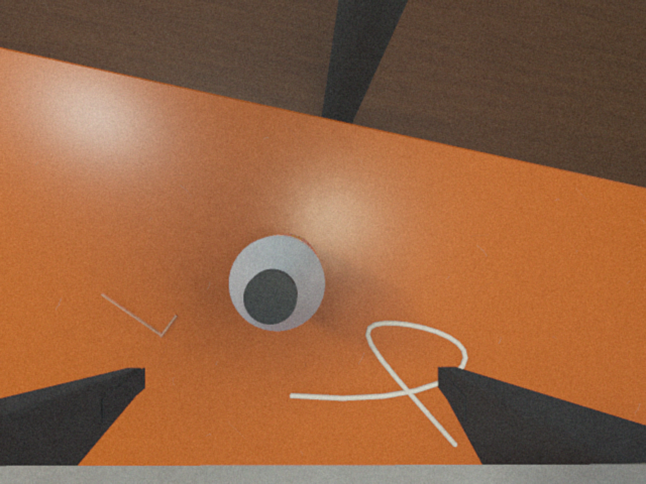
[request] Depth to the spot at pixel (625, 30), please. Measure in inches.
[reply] About 42.6 in
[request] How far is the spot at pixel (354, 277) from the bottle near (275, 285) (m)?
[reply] About 0.179 m
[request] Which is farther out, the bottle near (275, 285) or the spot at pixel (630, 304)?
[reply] The spot at pixel (630, 304)
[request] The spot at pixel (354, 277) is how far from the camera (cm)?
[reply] About 36.8 cm
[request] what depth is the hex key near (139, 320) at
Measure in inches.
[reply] About 14.0 in
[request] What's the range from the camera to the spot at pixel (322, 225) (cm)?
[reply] About 36.4 cm
